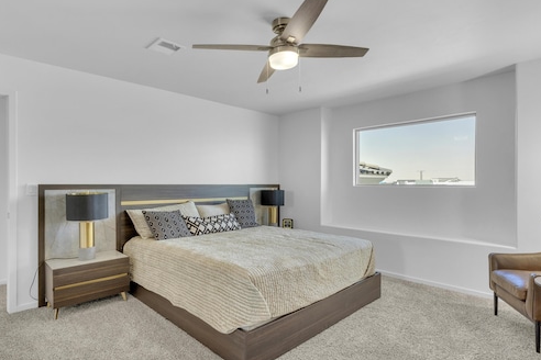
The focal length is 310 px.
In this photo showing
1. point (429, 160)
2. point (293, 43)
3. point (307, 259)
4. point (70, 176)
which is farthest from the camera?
point (429, 160)

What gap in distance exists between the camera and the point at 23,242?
3073mm

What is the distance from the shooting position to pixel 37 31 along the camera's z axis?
2522mm

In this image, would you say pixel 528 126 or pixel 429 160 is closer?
pixel 528 126

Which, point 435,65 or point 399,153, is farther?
point 399,153

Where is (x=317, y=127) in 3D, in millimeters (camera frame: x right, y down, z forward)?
(777, -902, 5571)

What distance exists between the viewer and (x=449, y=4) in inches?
95.6

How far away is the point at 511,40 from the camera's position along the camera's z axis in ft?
10.1

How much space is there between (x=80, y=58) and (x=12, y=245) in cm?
208

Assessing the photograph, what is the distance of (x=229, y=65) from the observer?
11.3 feet

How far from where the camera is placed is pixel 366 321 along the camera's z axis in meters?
3.13

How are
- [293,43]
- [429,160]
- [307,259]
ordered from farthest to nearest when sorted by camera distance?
1. [429,160]
2. [307,259]
3. [293,43]

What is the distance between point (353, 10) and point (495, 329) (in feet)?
9.90

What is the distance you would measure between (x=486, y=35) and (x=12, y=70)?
4555 millimetres

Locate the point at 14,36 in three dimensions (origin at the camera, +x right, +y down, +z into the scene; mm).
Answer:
(-2284, -1280, 2592)

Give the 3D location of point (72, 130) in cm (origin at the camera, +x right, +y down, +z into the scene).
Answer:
(-231, -58, 343)

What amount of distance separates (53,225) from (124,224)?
79cm

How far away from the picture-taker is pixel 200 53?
3.09 m

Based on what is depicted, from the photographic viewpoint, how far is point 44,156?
322cm

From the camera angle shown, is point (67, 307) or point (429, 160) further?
point (429, 160)

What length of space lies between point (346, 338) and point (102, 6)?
329 centimetres

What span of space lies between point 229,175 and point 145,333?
3005 mm

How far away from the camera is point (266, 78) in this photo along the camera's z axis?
9.49ft
